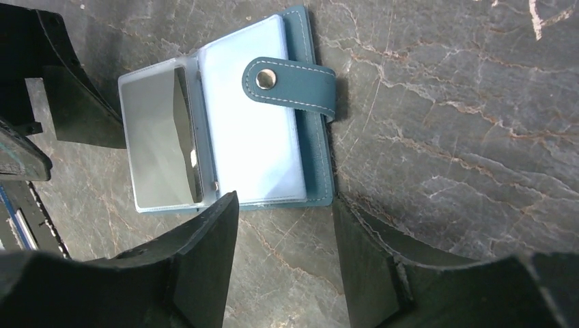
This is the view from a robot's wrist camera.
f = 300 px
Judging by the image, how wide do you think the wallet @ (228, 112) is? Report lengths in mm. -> 100 millimeters
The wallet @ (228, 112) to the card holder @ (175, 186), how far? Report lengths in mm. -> 61 millimeters
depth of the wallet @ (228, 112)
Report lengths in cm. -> 17.2 centimeters
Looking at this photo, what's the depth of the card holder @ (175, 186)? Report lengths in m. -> 0.189 meters
